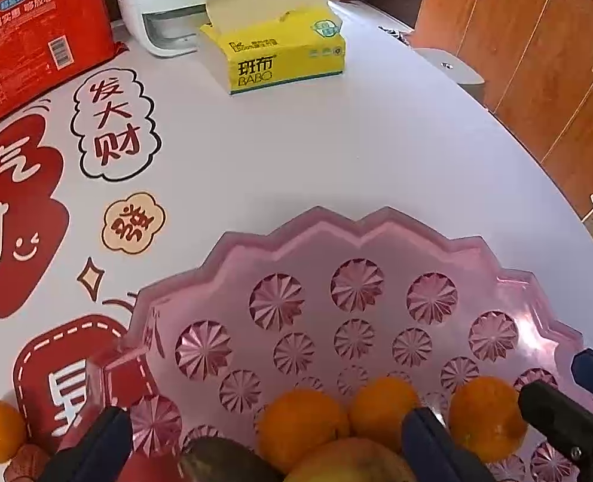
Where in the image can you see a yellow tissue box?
[283,57]

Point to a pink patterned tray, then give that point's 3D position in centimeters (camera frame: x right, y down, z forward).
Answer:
(325,224), at (1.4, -0.8, 17.6)

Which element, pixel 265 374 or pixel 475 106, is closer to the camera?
pixel 265 374

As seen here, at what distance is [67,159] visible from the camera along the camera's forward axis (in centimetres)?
28.4

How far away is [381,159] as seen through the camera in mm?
310

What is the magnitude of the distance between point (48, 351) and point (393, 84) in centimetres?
41.8

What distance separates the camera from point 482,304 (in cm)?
18.0

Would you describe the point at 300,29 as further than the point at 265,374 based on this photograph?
Yes

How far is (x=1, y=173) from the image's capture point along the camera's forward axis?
0.28 metres

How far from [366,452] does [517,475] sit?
4.65 inches

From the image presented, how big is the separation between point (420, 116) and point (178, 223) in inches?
10.53

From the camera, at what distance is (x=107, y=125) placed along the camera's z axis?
1.025 ft

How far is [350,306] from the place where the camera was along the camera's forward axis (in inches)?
7.36

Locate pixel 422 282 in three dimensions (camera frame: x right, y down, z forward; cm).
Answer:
(6.7, 2.0, 18.6)

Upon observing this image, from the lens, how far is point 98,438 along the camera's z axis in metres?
0.08

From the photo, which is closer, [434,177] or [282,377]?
[282,377]

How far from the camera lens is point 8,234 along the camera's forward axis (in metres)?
0.23

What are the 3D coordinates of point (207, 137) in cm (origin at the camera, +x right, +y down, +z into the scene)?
(-7.5, -9.2, 30.6)

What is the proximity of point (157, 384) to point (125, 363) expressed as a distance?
19 mm
